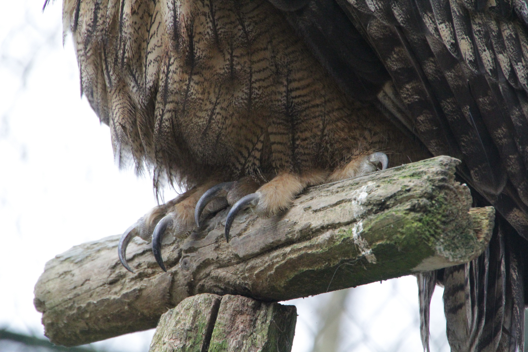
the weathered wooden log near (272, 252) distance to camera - 53.3 cm
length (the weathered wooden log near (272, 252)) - 34.0 cm
